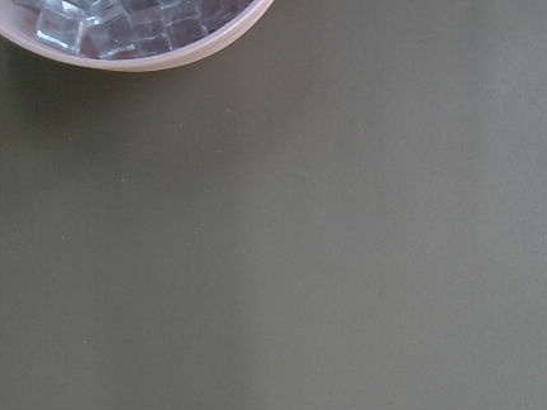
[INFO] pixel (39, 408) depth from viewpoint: 40 cm
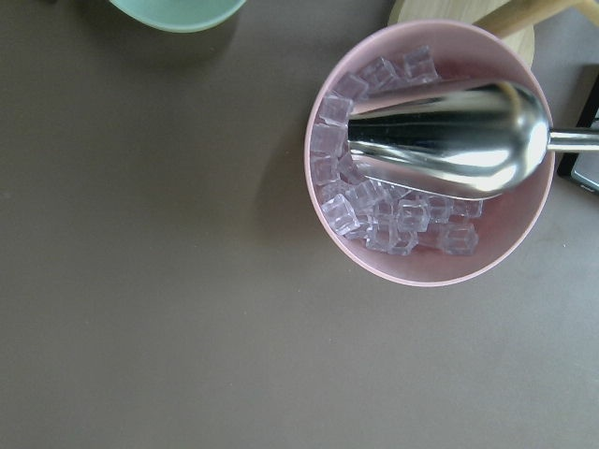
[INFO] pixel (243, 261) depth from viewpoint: 40 cm
